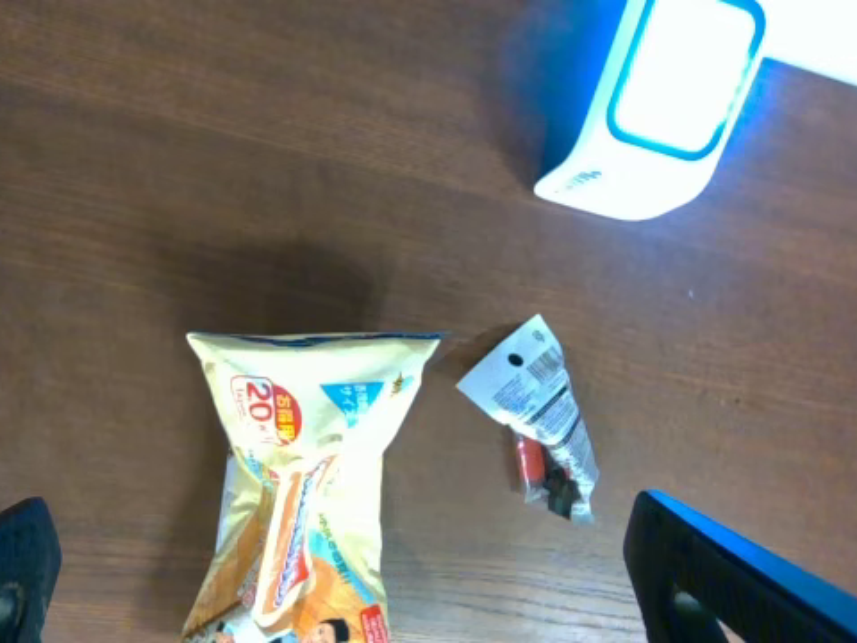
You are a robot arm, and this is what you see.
From the end effector fingertips to the yellow snack bag at (315,392) it is 8 inches.
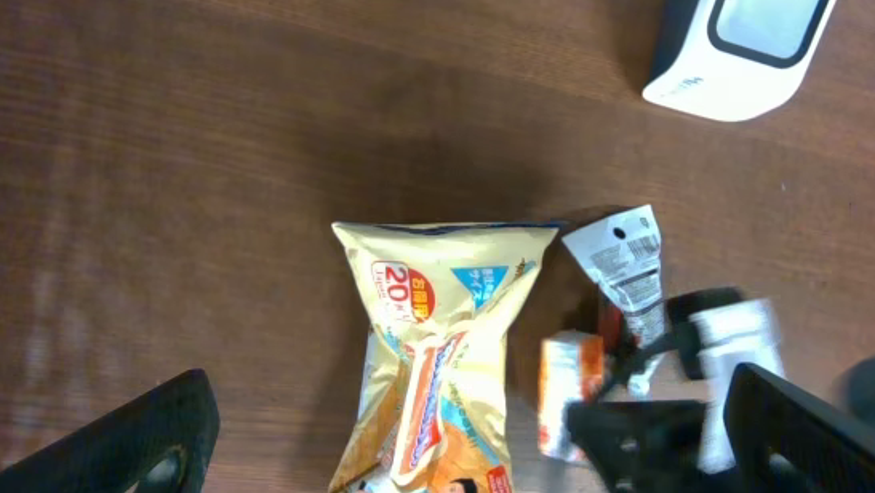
From the end effector fingertips to the yellow snack bag at (447,276) it is 8 inches.
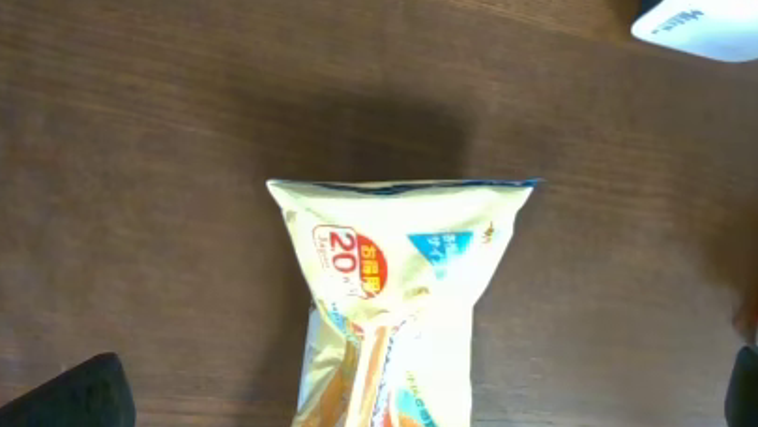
From the end effector fingertips to the yellow snack bag at (401,242) it is 8 inches.
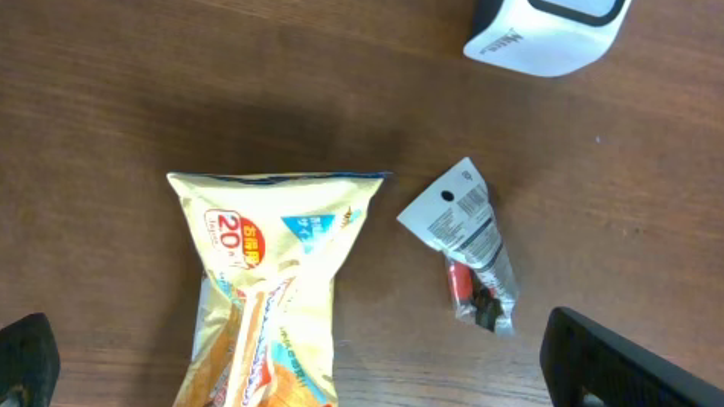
From the end effector fingertips to the yellow snack bag at (276,223) it is 8 inches.
